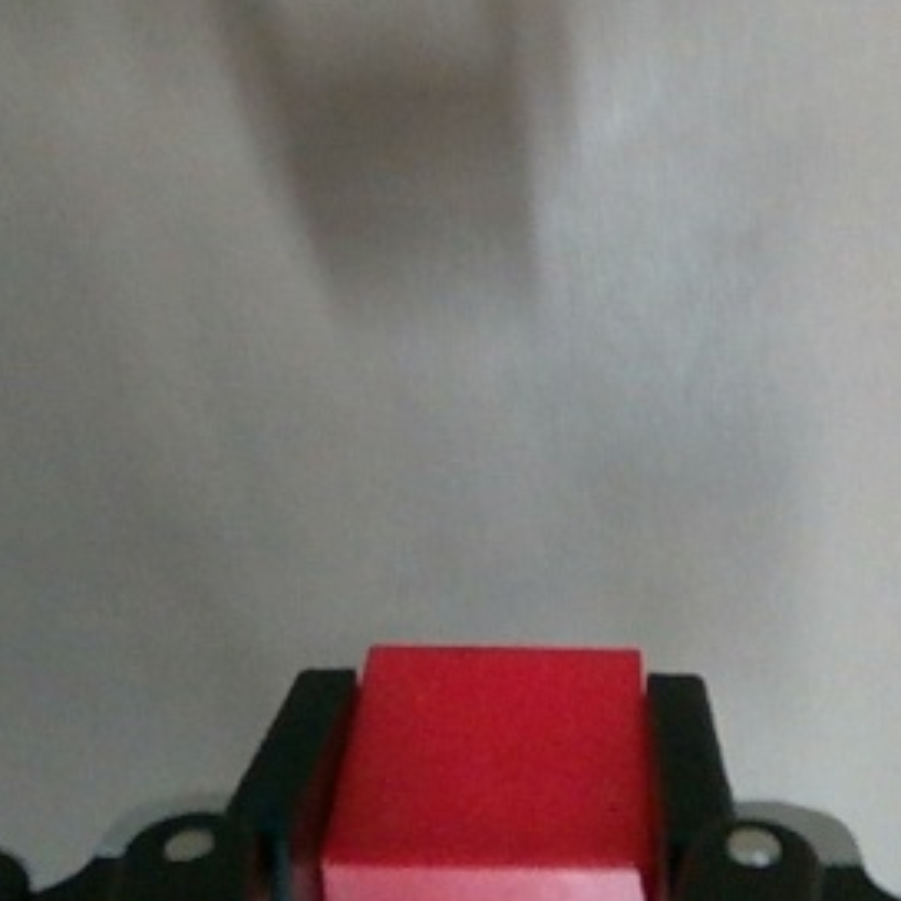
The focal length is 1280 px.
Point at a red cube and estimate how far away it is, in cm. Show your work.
Position in the image: (493, 830)
Endpoints: (325, 864), (655, 864)
Span in the image = 655 - 325 = 330 px
Actual span ≈ 3.2 cm
Distance = focal length × actual span / span in the image = 1280 × 3.2 / 330 = 12.4 cm
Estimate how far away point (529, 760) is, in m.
0.134
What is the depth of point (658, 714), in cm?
14.7
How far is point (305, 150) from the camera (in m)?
0.201
